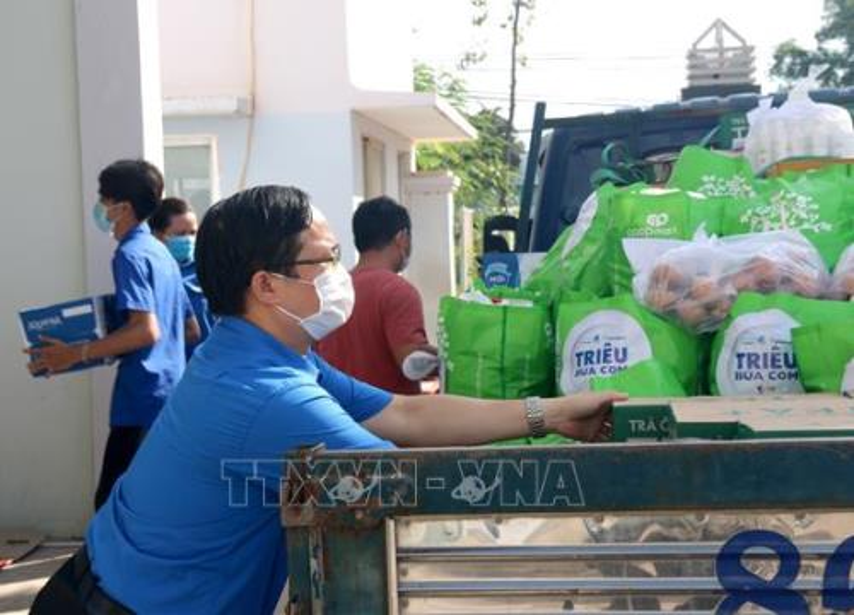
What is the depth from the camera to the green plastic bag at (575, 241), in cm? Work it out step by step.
Edges: (615, 186), (535, 294)
True size across the view ≈ 35.0 cm
Apparent size = √((615 − 535)² + (294 − 186)²) = 134 px
Focal length ≈ 1210 px
Distance from the camera = focal length × true size / apparent size = 1210 × 35.0 / 134 = 316.0 cm
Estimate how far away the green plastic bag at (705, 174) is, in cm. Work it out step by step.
Edges: (673, 165), (754, 181)
True size across the view ≈ 23.0 cm
Apparent size = √((754 − 673)² + (181 − 165)²) = 83 px
Distance from the camera = focal length × true size / apparent size = 1210 × 23.0 / 83 = 335.3 cm
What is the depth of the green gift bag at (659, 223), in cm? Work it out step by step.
Edges: (613, 229), (720, 229)
True size across the view ≈ 26.5 cm
Apparent size = 720 − 613 = 107 px
Distance from the camera = focal length × true size / apparent size = 1210 × 26.5 / 107 = 299.7 cm
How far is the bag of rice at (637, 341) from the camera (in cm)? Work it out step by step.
Edges: (554, 345), (700, 345)
True size across the view ≈ 32.3 cm
Apparent size = 700 − 554 = 146 px
Distance from the camera = focal length × true size / apparent size = 1210 × 32.3 / 146 = 267.7 cm
